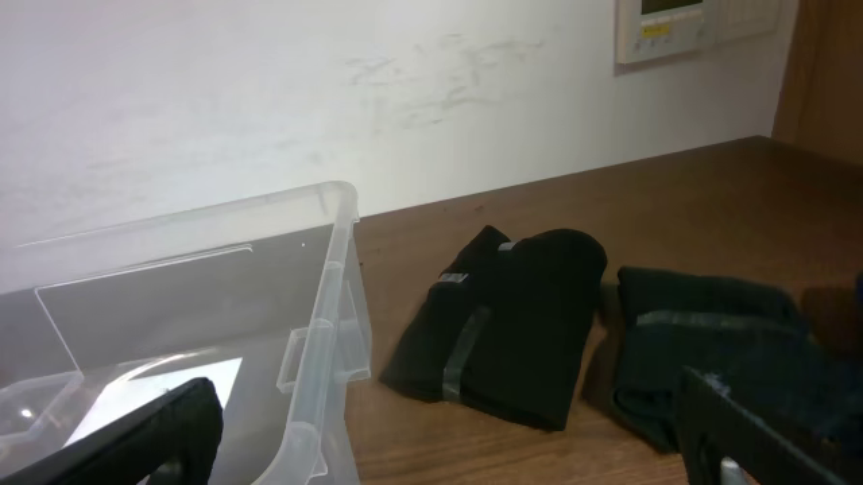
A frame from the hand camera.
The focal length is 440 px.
Prompt: Along the approach axis only, how far from the fingertips to the black garment @ (531, 291)?
Response: 0.217 m

Prompt: What's the remaining forward stroke to the container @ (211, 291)?
Response: 0.259 m

Prompt: can u tell if the container is left or right of gripper
Response: Left

